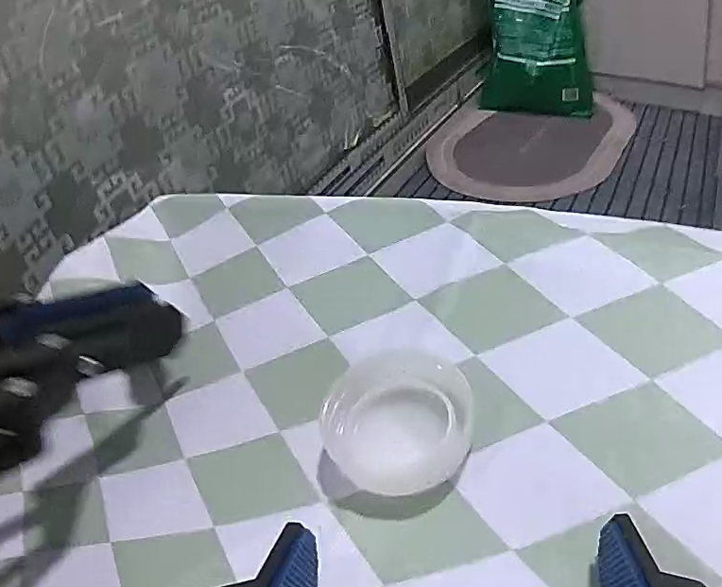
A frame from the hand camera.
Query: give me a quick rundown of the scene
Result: A whitish bowl sits on a table with a green and white checkered cover, with a dark robot arm or gripper blurred at the left and two fingertips at the bottom edge. Behind the table there's a grey patterned surface, plus a green bag and an oval mat on a dark striped floor.
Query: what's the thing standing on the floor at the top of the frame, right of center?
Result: a green plastic bag
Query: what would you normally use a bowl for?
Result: It's normally used to hold food or liquids.
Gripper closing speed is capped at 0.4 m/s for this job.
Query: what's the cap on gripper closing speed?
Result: 0.4 m/s
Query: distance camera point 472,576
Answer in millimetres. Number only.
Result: 115
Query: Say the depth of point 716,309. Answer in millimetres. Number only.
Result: 149
